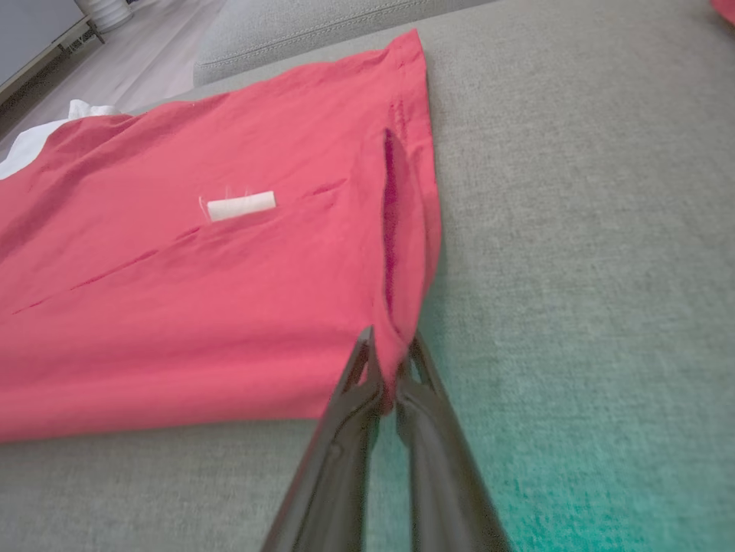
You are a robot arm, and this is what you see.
Question: Depth reading at the spot at pixel column 159, row 225? No need to be exact. Write numbers in words.
Answer: Nineteen centimetres.

Question: Depth of the spot at pixel column 729, row 480 from the viewer? No need to be exact. Write numbers in words.
Answer: Eight centimetres.

Question: Please report the distance between the lens and the spot at pixel column 378, row 28. No need to be exact. Write numbers in words.
Answer: Forty-seven centimetres.

Question: I want to know how far the spot at pixel column 294, row 180 is from the camera. No need to be exact. Write numbers in words.
Answer: Eighteen centimetres.

Question: Camera-to-spot at pixel column 253, row 94 range? No need to be exact. Write numbers in words.
Answer: Twenty-five centimetres.

Question: how far the spot at pixel column 378, row 28 from the spot at pixel column 253, row 94
No need to be exact. Write numbers in words.
Answer: Twenty-nine centimetres.

Question: How far is the spot at pixel column 47, row 473 from where the picture was taken? No need to be exact. Write numbers in words.
Answer: Thirteen centimetres.

Question: Checking: how far is the spot at pixel column 406, row 165 from my camera right now? No need to be exact. Write numbers in words.
Answer: Fifteen centimetres.

